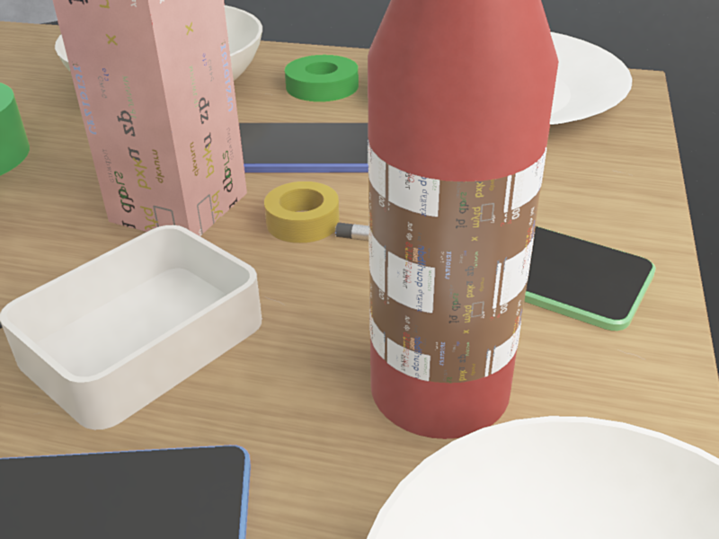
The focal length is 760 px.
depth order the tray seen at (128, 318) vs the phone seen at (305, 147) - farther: phone
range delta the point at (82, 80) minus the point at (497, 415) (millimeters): 93
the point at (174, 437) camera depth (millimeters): 389
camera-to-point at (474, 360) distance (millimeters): 354
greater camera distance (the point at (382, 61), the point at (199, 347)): point at (199, 347)
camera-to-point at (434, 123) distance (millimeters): 283
